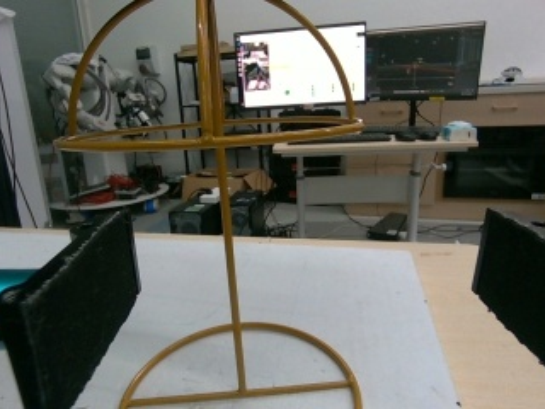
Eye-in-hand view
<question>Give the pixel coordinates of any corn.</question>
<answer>not found</answer>
<question>How far is point (310, 210) from where the picture was taken? Don't use digits.</question>
<answer>two hundred eighty-seven centimetres</answer>
<question>What is the distance between the camera and point (140, 86)? Don't use digits.</question>
<answer>three hundred twenty-six centimetres</answer>
